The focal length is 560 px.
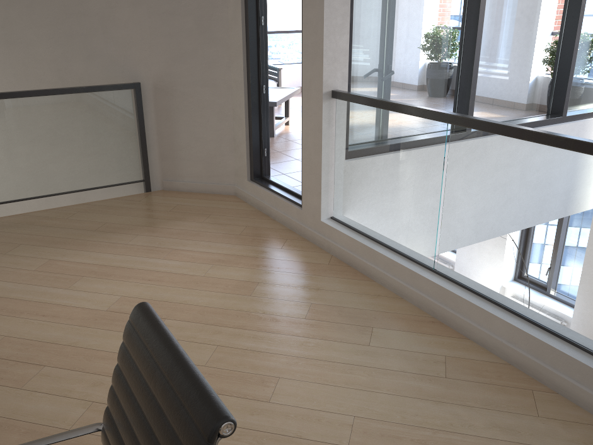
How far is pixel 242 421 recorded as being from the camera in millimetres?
2324

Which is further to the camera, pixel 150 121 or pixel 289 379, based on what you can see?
pixel 150 121

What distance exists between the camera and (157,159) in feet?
17.0

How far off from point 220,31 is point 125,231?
182 cm

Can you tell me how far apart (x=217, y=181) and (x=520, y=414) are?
3.44 m

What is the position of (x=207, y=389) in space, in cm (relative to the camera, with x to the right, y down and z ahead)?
(-15, 29, 97)

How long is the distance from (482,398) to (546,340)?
1.30ft

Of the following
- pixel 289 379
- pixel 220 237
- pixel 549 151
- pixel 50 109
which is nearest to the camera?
pixel 549 151

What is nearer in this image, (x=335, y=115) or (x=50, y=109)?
(x=335, y=115)

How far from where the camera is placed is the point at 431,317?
10.2ft

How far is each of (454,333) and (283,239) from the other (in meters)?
1.57

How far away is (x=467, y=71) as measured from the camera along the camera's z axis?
173 inches

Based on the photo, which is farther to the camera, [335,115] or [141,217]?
[141,217]

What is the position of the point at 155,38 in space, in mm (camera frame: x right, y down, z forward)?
(-1214, -1580, 4790)

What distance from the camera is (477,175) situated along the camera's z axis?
9.16ft

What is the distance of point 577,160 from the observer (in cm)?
233

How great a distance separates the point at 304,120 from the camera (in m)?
3.89

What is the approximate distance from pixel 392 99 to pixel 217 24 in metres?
1.61

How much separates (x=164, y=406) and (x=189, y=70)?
4180 mm

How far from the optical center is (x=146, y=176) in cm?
516

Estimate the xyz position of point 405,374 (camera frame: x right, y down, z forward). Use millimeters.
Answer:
(510, 713, 2625)

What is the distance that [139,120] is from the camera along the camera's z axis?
4.97 metres

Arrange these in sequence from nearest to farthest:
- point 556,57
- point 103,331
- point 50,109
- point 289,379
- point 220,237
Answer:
point 289,379
point 103,331
point 220,237
point 50,109
point 556,57
